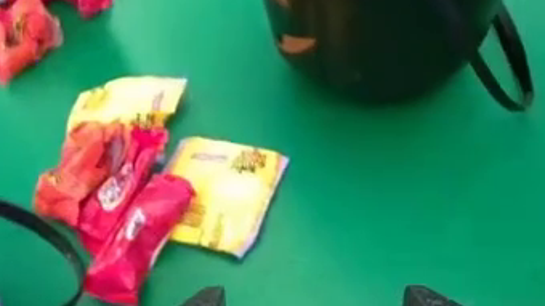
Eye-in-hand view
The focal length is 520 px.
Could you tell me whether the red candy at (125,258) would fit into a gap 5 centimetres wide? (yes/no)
yes
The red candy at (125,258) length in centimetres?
9 centimetres
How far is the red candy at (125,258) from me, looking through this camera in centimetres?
30 centimetres
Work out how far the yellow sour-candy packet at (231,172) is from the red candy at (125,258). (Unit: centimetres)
9 centimetres
